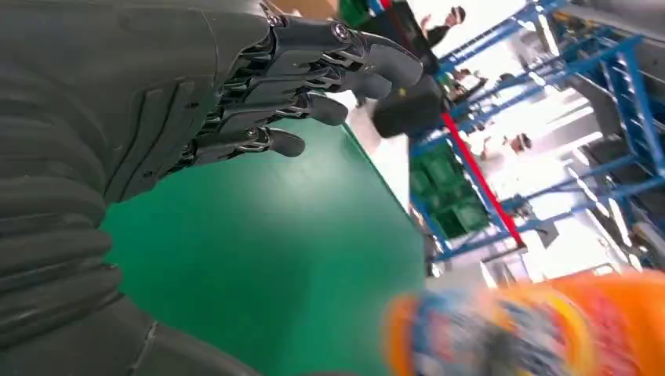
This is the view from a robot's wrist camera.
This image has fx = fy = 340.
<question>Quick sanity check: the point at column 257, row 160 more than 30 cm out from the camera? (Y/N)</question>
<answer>Y</answer>
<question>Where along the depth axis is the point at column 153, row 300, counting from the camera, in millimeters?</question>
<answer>294 mm</answer>
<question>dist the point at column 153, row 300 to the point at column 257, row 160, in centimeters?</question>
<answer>26.9 cm</answer>
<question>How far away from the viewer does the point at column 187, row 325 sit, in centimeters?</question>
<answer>31.0 cm</answer>
